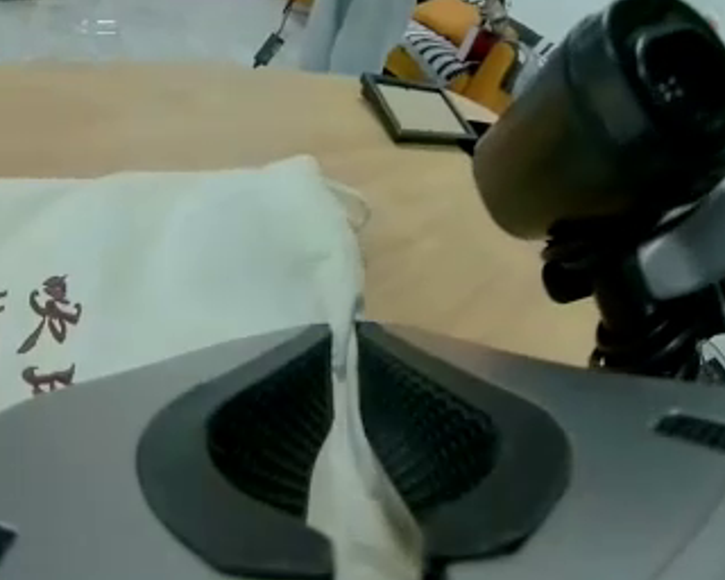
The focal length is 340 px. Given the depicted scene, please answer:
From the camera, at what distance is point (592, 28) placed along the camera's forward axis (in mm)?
65

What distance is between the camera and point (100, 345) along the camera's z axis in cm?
11.6

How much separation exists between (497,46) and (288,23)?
1.443m

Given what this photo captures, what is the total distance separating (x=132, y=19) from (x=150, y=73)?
60.92 inches

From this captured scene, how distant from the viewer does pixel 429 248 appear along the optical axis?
0.282m

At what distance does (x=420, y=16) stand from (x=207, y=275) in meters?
1.913

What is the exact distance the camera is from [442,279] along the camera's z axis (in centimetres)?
26.8

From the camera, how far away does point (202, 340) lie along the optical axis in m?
0.136

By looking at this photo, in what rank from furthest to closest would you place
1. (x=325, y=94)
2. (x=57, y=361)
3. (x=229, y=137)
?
(x=325, y=94), (x=229, y=137), (x=57, y=361)

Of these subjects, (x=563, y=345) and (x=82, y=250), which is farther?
(x=563, y=345)

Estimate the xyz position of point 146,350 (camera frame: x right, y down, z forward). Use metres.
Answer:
(-0.081, 0.028, 0.124)

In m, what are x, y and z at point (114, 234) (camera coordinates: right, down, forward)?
(-0.117, -0.019, 0.140)

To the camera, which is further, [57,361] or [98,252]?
[98,252]

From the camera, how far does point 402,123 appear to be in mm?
357

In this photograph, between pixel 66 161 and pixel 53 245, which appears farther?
pixel 66 161

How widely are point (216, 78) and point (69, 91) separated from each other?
0.142 metres

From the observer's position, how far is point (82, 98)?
0.624ft

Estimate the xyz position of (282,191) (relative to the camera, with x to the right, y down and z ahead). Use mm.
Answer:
(-45, -54, 183)

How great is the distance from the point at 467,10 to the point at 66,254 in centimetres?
201.5

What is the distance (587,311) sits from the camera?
1.078 feet

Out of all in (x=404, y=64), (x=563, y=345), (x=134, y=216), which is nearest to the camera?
(x=134, y=216)

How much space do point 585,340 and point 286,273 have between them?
0.924 feet

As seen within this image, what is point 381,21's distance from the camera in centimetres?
76.0
